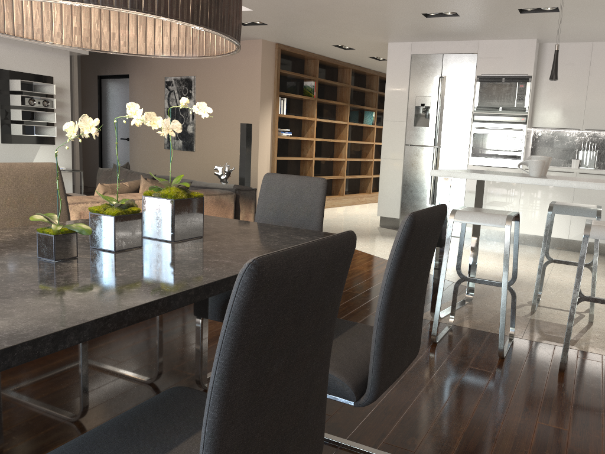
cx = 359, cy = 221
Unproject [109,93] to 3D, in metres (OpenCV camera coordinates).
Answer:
(-4.58, -2.36, 9.53)

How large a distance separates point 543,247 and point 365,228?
3615 millimetres

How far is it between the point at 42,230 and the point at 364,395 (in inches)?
40.2

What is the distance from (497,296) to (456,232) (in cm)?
276

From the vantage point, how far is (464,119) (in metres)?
6.66

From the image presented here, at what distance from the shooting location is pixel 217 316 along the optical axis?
86.2 inches

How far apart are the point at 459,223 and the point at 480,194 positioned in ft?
9.80

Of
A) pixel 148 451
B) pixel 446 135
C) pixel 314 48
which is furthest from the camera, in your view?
pixel 314 48

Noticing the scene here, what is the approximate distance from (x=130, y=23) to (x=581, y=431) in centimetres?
224

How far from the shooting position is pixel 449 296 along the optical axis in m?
4.08

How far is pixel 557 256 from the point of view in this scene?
5.97 metres

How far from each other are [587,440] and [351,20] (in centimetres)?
500

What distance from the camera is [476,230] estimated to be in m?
3.93

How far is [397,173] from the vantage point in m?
7.11

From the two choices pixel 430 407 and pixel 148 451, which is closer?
pixel 148 451

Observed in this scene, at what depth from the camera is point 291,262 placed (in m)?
0.83

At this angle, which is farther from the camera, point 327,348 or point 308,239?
point 308,239

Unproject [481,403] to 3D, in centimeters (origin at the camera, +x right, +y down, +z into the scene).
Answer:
(56, 83, 238)

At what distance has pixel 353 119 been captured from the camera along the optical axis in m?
9.77

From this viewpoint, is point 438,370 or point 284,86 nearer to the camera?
point 438,370

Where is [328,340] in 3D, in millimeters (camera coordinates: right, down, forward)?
(-66, 249, 1087)

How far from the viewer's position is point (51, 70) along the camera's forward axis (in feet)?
22.8

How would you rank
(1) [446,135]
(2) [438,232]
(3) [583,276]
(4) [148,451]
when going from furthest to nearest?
(1) [446,135] > (3) [583,276] > (2) [438,232] > (4) [148,451]
